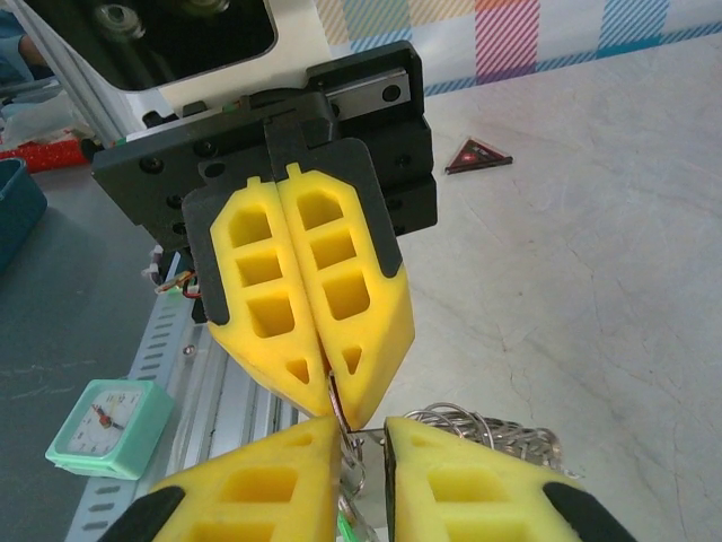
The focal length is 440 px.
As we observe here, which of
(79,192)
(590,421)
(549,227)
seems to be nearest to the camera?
(590,421)

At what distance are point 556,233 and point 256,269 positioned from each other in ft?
1.098

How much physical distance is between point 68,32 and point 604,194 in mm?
423

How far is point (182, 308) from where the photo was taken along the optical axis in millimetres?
410

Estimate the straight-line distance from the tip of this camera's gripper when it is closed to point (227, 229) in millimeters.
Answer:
60

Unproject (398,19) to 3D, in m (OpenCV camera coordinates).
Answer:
(0.058, -0.343, 0.598)

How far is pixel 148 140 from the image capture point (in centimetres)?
12.8

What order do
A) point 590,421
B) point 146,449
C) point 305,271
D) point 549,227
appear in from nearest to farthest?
point 305,271, point 590,421, point 146,449, point 549,227

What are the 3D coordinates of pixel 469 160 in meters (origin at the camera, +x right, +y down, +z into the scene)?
(0.121, -0.118, 0.470)

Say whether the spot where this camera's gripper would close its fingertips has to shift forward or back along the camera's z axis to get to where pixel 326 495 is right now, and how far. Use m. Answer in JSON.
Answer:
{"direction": "back", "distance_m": 0.025}

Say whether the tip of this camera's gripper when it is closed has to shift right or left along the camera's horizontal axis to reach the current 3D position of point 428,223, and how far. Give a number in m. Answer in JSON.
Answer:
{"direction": "right", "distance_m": 0.027}

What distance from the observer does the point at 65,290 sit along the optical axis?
1.531 feet

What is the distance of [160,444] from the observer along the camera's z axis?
31.4 centimetres

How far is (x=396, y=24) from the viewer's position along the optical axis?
0.601 m

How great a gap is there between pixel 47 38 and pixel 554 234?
2.076 ft

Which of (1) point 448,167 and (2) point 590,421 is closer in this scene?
(2) point 590,421

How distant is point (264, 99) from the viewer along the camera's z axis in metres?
0.138

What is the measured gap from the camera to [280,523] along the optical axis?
0.056m

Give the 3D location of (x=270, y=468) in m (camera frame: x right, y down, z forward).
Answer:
(-0.014, 0.031, 0.070)

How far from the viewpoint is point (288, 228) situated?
0.112 meters

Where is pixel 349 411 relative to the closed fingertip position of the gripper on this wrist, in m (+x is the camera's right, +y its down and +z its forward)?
(-0.003, -0.004, 0.008)

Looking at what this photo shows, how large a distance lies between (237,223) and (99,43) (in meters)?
0.049

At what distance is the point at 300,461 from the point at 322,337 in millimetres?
37

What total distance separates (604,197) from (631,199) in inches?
0.85

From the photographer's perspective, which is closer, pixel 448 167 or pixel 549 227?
pixel 549 227

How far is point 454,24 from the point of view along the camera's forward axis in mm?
605

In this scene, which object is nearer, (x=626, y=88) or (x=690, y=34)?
(x=626, y=88)
